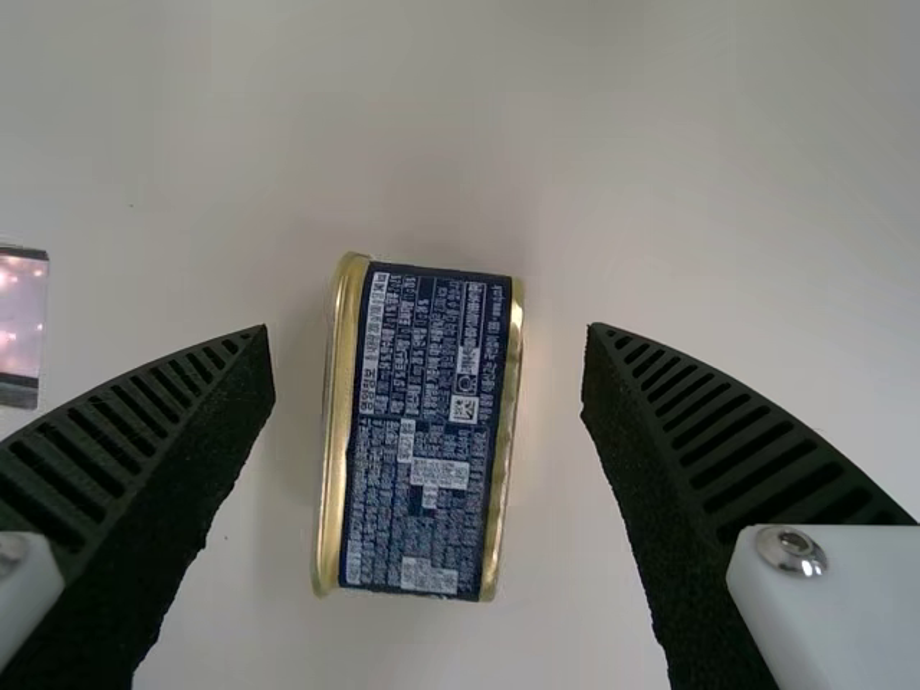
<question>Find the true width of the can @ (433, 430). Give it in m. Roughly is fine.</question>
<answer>~0.05 metres</answer>
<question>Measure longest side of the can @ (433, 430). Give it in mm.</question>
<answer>~89 millimetres</answer>
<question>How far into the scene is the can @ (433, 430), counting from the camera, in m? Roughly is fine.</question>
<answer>~0.15 metres</answer>
